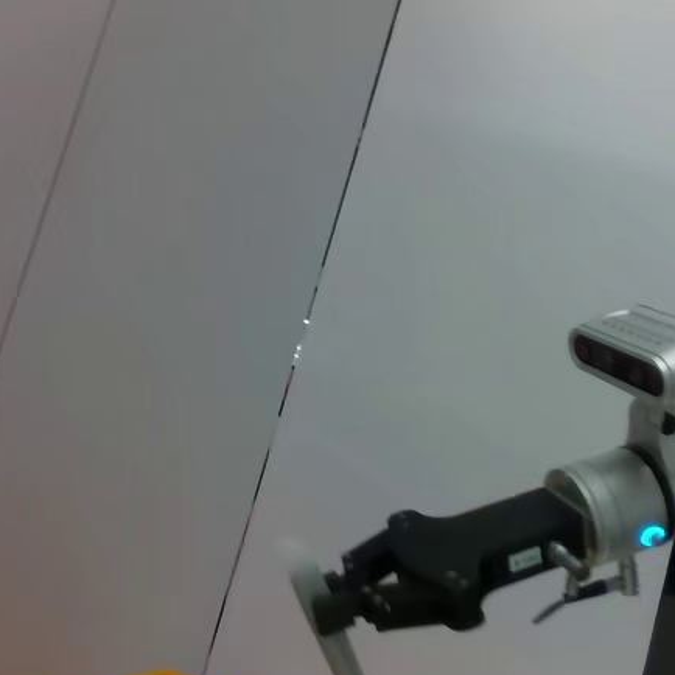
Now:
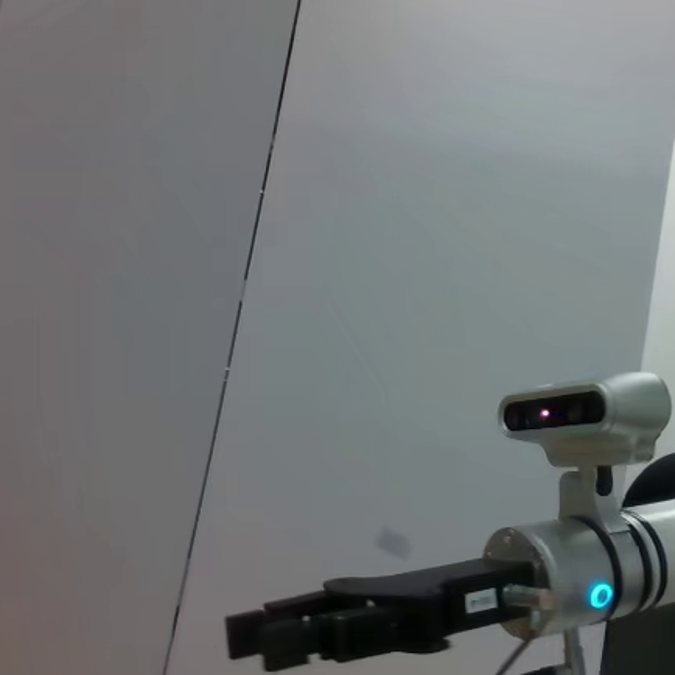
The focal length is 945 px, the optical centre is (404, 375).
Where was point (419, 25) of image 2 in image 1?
[518, 23]
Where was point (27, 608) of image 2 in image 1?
[94, 559]
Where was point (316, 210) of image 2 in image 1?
[399, 199]
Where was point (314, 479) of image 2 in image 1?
[374, 463]
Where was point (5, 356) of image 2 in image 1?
[96, 317]
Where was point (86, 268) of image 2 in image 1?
[177, 238]
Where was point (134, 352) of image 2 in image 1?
[214, 323]
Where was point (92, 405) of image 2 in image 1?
[171, 370]
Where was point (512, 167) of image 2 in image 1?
[599, 171]
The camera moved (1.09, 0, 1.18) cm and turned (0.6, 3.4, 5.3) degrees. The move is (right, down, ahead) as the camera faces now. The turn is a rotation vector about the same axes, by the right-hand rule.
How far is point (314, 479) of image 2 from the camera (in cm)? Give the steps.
In image 1: (374, 463)
Lens distortion: small
Without the rotation = (374, 463) rotated by (-0.6, -3.4, -5.3) degrees = (326, 478)
Disparity in x = 326 - 314 = 12 px
Pixels from centre = 326 - 404 = -78 px
Depth = (focal length * move right - pixels from centre * move ahead) / disparity = (945 * 1.09 - (-78) * 1.18) / 12 = (1030.05 - (-92.04)) / 12 = 1122.09 / 12 = 93.5 cm
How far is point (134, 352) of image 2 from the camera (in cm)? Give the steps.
In image 1: (214, 323)
Lens distortion: small
Without the rotation = (214, 323) rotated by (-0.6, -3.4, -5.3) degrees = (151, 353)
Disparity in x = 151 - 134 = 17 px
Pixels from centre = 151 - 404 = -253 px
Depth = (focal length * move right - pixels from centre * move ahead) / disparity = (945 * 1.09 - (-253) * 1.18) / 17 = (1030.05 - (-298.54)) / 17 = 1328.59 / 17 = 78.2 cm
